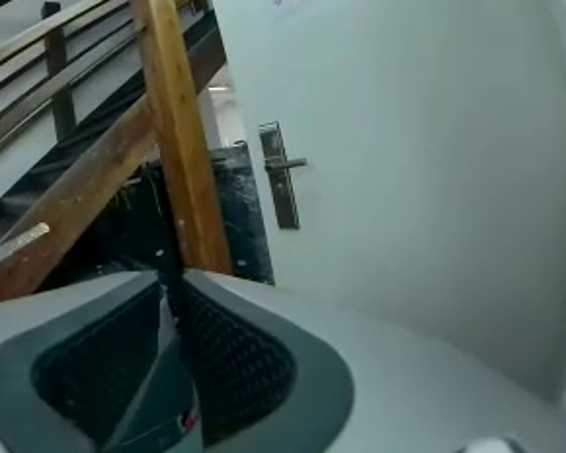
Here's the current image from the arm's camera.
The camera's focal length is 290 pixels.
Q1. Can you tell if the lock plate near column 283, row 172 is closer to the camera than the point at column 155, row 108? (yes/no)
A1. yes

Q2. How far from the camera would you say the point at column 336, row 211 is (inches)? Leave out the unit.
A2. 35.9

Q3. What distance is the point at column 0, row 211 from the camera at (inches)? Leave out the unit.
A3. 50.8

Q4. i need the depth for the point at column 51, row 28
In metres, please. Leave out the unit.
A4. 0.606

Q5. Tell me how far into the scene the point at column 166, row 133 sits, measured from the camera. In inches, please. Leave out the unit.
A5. 43.5

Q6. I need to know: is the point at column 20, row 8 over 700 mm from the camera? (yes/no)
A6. yes

